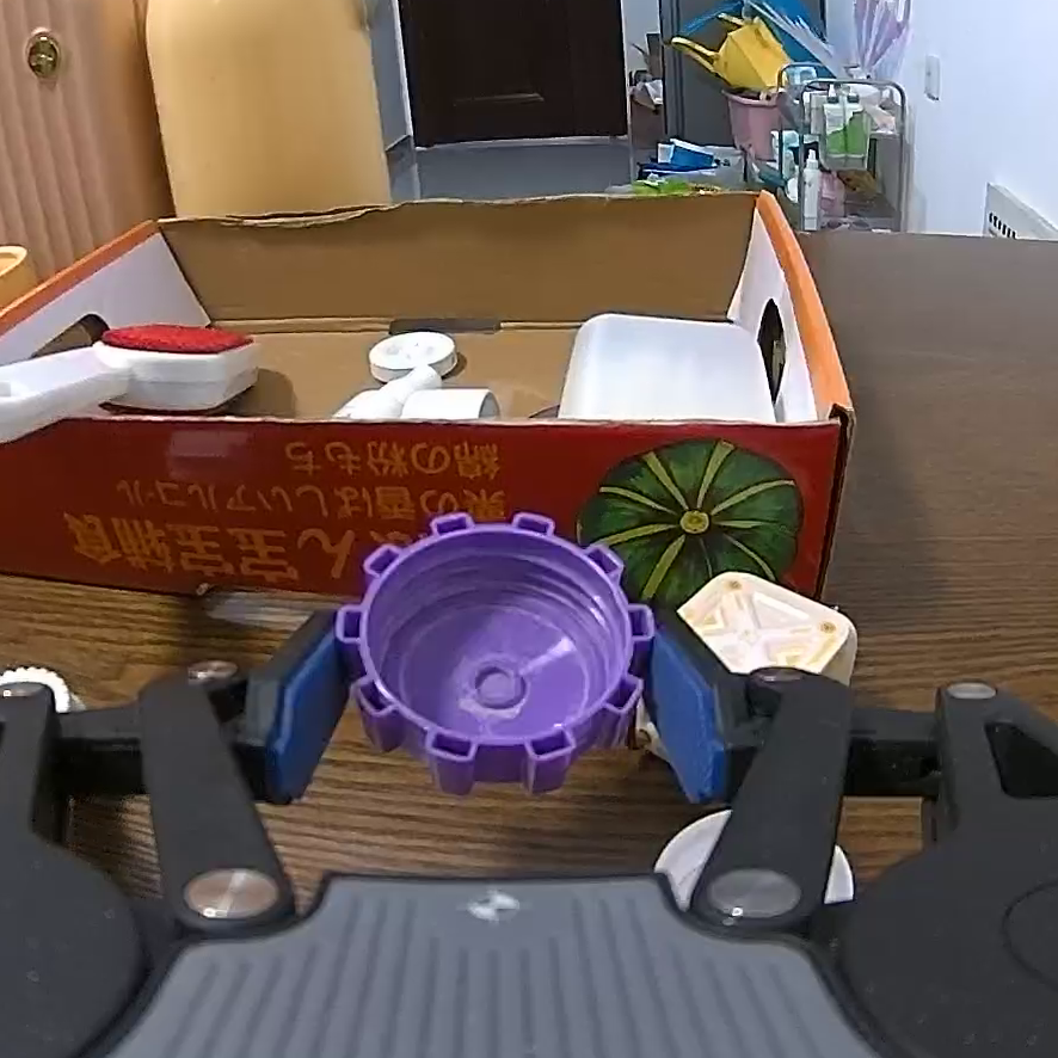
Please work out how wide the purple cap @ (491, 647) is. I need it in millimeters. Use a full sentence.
A gripper closing on the purple cap @ (491, 647) needs an opening of about 46 mm.
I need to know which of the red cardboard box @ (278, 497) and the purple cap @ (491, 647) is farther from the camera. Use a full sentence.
In terms of distance to the camera, between the red cardboard box @ (278, 497) and the purple cap @ (491, 647) the larger belongs to the red cardboard box.
